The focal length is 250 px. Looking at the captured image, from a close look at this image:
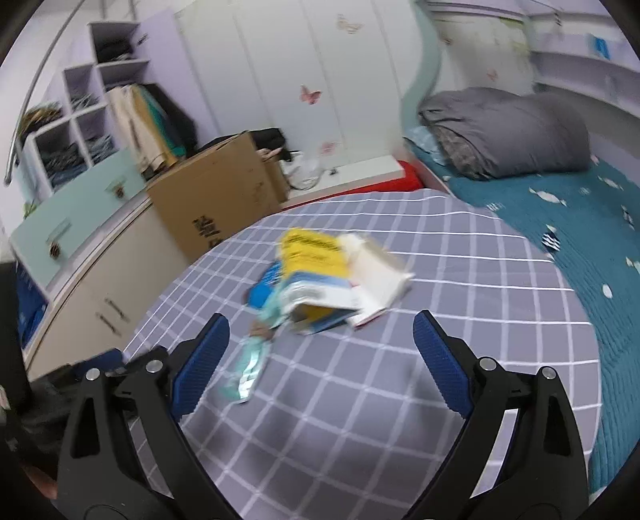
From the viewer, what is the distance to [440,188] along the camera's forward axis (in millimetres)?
1006

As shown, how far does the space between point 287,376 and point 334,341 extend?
5.1cm

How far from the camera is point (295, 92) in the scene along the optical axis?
4.108 ft

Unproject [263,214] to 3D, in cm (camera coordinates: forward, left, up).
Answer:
(102.8, 24.9, 13.8)

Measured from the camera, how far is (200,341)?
0.082 meters

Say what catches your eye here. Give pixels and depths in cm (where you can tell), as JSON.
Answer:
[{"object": "grey duvet", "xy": [508, 132], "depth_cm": 69.4}, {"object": "teal cover", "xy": [580, 224]}]

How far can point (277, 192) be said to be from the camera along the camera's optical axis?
126.7 cm

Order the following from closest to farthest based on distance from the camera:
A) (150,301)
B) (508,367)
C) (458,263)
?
(508,367)
(458,263)
(150,301)

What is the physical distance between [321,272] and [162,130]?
49.32 inches

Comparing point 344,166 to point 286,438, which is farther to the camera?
point 344,166

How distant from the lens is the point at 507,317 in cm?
15.8

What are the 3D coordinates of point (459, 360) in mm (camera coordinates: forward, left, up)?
(71, -49, -40)

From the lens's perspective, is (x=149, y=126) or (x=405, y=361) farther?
(x=149, y=126)

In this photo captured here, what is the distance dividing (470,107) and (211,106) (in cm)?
149.3

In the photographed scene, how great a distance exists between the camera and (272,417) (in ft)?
0.523

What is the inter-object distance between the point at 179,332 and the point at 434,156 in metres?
1.256

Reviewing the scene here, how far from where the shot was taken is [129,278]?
74.6cm

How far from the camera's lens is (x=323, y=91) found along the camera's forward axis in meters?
1.245
